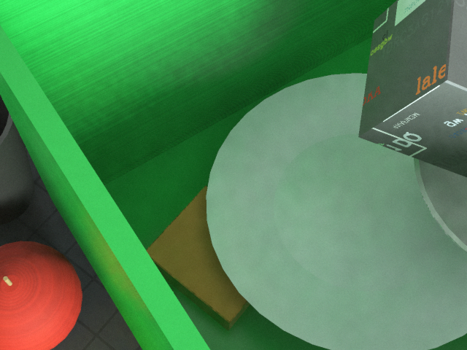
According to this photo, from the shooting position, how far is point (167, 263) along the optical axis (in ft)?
1.424

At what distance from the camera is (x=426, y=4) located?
1.036ft

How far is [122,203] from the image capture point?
0.475 meters

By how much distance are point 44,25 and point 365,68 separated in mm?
294

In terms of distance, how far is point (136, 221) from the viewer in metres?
0.470

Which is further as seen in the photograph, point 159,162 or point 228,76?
point 159,162

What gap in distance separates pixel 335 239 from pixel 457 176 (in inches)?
3.46

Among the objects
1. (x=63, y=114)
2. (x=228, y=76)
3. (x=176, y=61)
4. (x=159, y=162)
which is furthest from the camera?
(x=159, y=162)

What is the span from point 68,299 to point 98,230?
0.175 metres

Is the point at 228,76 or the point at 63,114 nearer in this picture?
the point at 63,114

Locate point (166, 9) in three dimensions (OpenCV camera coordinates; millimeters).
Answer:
(-36, -88, 358)

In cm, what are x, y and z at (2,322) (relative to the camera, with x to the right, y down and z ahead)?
(-13.0, 8.3, 38.0)

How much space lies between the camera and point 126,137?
0.444 metres

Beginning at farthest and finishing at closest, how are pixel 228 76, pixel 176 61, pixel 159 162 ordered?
pixel 159 162, pixel 228 76, pixel 176 61

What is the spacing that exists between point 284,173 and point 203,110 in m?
0.072

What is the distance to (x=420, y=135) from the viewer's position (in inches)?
12.80

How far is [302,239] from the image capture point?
1.445 feet

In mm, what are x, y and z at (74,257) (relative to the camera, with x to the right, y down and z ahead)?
(-108, 56, 460)

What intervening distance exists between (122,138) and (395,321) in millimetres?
206

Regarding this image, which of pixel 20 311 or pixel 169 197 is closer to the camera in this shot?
pixel 20 311

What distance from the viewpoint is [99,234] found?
0.804 ft

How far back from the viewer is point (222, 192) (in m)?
0.448

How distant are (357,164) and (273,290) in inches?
4.44
